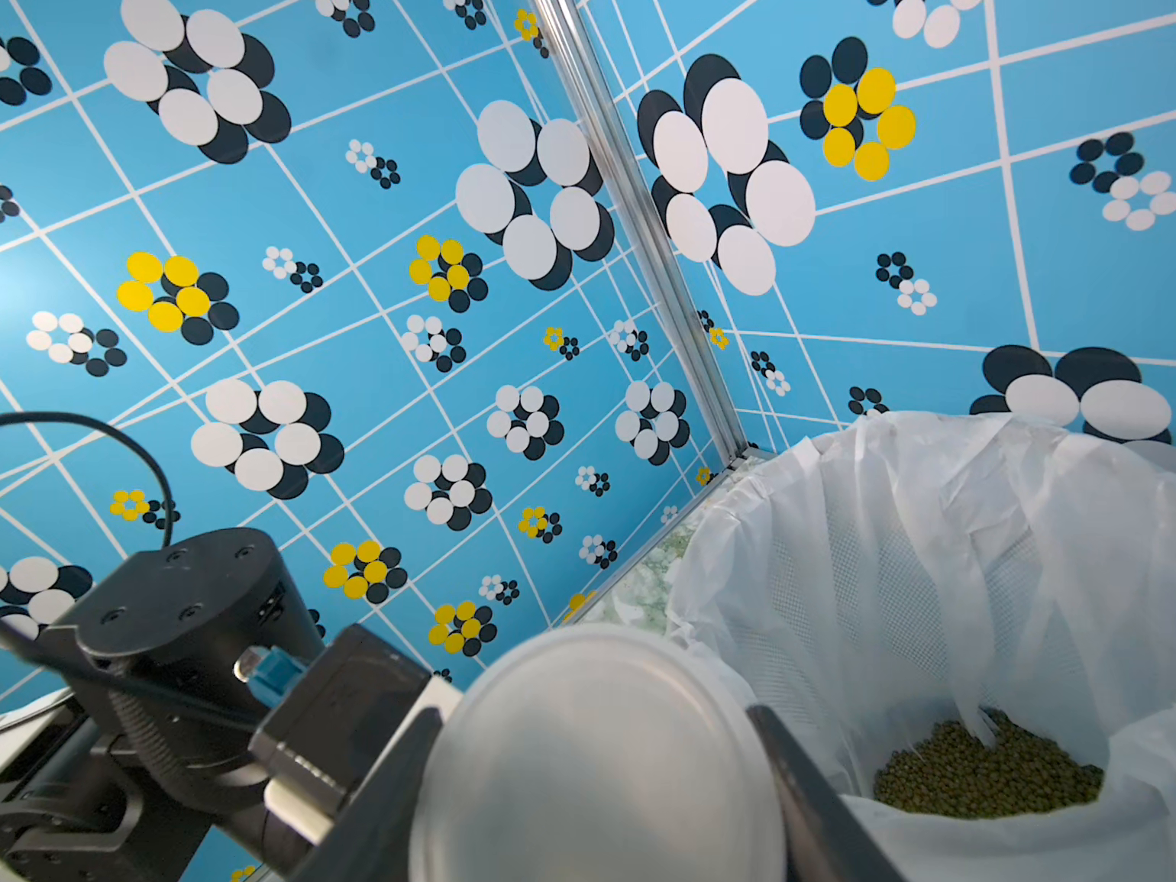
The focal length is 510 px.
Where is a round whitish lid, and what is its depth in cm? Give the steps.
Location: (598, 800)
Edges: (426, 769), (770, 769)
Apparent size = 770 - 426 = 344 px
Real size ≈ 5.1 cm
Distance = focal length * real size / apparent size = 510 * 5.1 / 344 = 7.6 cm
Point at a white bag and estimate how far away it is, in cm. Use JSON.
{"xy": [939, 567], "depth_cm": 35.2}
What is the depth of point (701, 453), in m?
0.898
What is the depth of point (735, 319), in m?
0.741
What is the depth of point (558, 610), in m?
0.813
